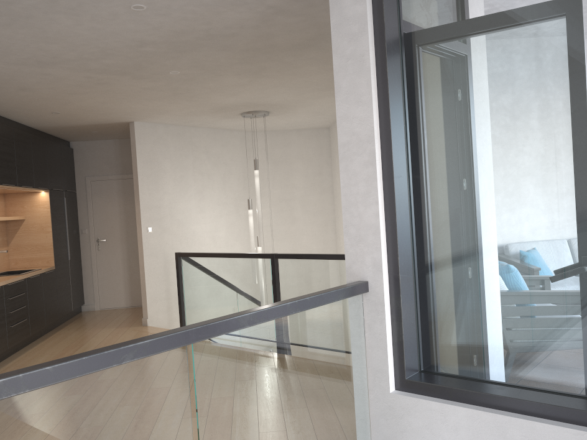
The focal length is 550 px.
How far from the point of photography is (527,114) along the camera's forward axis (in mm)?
2188

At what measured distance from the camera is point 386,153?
97.0 inches

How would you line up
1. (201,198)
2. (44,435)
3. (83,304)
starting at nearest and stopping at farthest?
(44,435) < (201,198) < (83,304)

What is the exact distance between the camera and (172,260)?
24.9 ft

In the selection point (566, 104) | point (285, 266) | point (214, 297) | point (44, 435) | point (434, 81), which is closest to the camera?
point (44, 435)

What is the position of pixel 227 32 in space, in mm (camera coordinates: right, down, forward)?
(-461, -1308, 3827)

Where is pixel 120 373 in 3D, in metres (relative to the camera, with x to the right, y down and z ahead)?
(-0.49, 0.44, 1.56)

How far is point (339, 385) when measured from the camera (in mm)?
2360

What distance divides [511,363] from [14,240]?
275 inches

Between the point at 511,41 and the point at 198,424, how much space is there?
6.09 ft

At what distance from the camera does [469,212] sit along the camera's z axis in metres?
2.37

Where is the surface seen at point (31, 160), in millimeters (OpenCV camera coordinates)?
(-3312, -758, 6922)

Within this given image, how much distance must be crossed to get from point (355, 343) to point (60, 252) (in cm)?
639

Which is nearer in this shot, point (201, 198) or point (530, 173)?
point (530, 173)

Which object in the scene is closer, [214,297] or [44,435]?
[44,435]

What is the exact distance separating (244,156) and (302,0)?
5457mm

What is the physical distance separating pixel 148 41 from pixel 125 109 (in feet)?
8.56

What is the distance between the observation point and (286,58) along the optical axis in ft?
15.2

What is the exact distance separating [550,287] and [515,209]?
334 millimetres

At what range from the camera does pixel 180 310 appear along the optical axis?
6.48 meters

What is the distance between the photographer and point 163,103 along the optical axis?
6.15m

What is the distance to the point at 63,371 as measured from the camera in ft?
4.63

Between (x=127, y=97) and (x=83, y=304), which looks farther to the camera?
(x=83, y=304)
